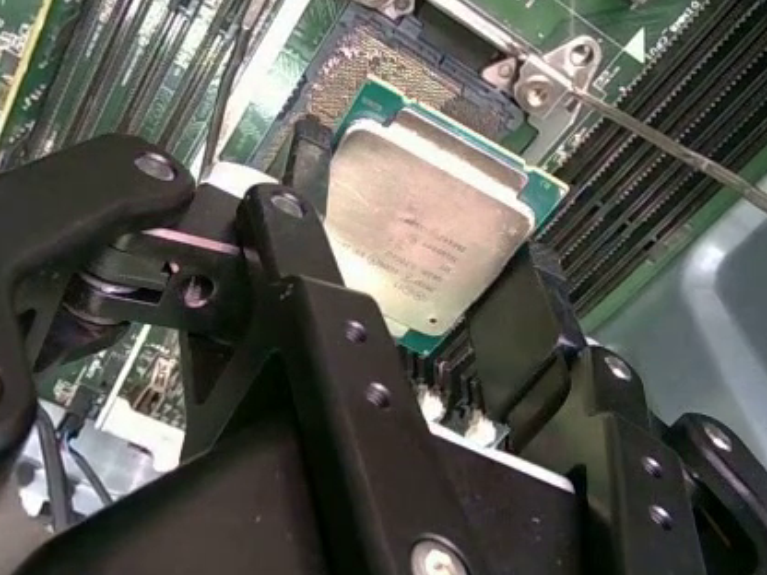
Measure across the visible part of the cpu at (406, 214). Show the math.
Real span ≈ 4.2 cm
Edge pixels: (330, 166), (498, 273)
Span in the image = sqrt((498 - 330)^2 + (273 - 166)^2) = 199 px
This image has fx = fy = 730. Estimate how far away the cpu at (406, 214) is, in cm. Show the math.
Distance = focal length * real span / span in the image = 730 * 4.2 / 199 = 15.4 cm
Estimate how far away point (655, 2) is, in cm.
16.7
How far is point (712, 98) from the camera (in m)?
0.177
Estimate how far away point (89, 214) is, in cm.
9.1
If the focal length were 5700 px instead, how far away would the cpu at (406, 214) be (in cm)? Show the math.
Distance = focal length * real span / span in the image = 5700 * 4.2 / 199 = 120.3 cm
